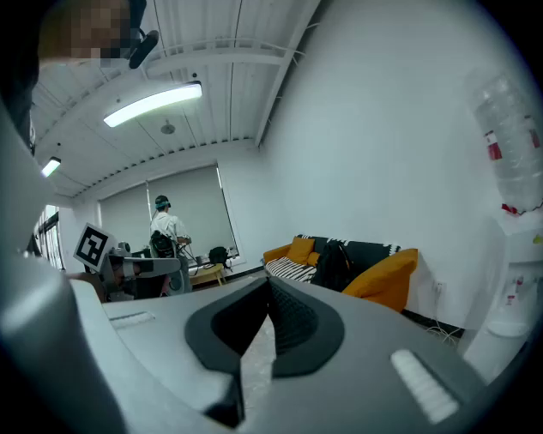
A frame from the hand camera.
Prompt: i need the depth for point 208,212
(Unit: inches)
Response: ~81.0 inches.

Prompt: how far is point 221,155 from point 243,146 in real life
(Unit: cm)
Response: ~44.0 centimetres.

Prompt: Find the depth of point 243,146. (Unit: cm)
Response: ~223.2 centimetres.

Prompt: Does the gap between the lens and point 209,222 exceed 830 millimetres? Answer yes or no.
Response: Yes.

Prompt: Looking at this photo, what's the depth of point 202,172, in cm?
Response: ~208.7 centimetres.

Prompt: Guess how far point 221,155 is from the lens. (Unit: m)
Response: ~2.138 metres.

